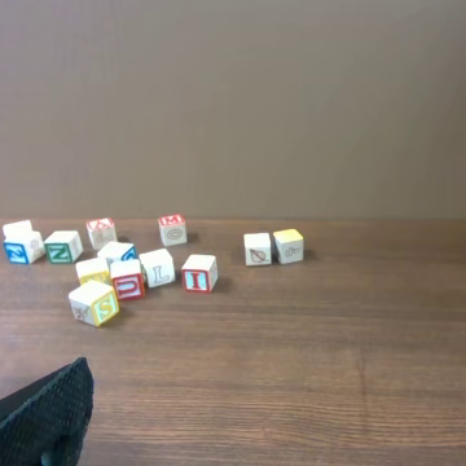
If a robot used the plain-faced cube at [289, 240]'s position as its estimate of where the lettered cube at [93, 299] is, which way would that estimate be off in the image, left or right?
(A) right
(B) left
A
Suppose the lettered cube at [93, 299] got nudged directly away from the plain-faced cube at [289, 240]. Would it move to the right or left in the image?
(A) left
(B) right
A
